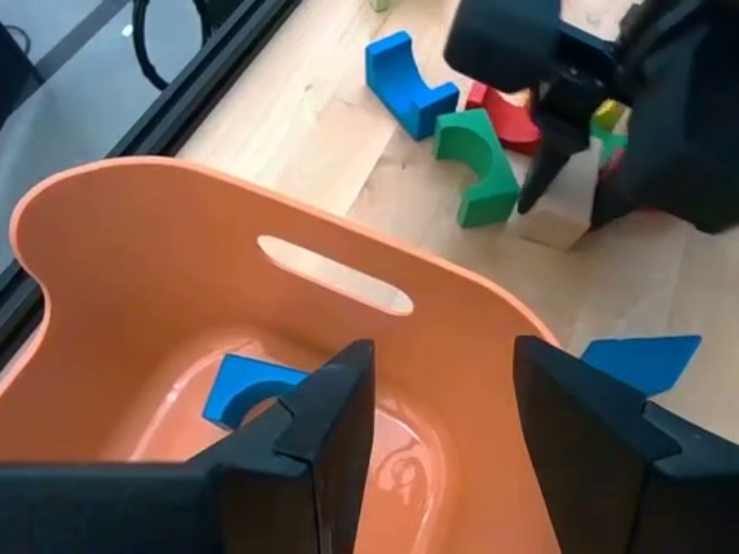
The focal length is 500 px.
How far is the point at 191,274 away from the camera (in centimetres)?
20.9

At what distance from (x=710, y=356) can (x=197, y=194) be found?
0.263m

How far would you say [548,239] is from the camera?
27.7 centimetres

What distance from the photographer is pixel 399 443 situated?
0.233 metres

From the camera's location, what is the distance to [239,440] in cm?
6.5

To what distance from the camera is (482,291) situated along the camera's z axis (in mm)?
144

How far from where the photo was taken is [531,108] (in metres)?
0.212

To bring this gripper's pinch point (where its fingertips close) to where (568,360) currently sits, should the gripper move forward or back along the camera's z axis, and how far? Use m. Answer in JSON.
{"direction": "back", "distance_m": 0.020}

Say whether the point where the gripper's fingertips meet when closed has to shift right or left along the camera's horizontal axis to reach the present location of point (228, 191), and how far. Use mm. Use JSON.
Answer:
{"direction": "left", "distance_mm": 61}

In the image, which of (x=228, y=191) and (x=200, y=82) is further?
(x=200, y=82)

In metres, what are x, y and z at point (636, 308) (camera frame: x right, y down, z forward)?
(0.148, 0.017, 0.266)

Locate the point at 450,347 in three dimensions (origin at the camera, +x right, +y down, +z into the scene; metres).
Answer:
(0.029, 0.025, 0.177)

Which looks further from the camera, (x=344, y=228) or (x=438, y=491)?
(x=438, y=491)

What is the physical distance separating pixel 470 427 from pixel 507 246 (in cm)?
11.6

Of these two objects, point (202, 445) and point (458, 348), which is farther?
point (202, 445)

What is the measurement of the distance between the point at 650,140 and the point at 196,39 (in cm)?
153.0

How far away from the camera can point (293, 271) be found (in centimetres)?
18.9

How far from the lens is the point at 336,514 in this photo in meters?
0.073

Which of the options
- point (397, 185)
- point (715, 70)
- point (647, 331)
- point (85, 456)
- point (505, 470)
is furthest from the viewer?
point (397, 185)

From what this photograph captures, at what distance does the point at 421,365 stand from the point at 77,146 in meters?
1.401

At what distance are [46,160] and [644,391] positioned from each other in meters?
1.476

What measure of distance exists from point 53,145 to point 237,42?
124.5 cm

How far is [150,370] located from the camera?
0.778 feet

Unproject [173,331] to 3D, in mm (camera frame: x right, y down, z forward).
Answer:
(-90, 25, 235)

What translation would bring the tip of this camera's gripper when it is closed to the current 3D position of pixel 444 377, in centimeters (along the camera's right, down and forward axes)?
(1.4, 2.0, 8.9)

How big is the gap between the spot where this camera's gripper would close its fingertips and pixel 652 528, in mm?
57

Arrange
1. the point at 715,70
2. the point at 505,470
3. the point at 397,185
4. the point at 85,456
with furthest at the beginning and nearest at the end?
the point at 397,185, the point at 85,456, the point at 505,470, the point at 715,70
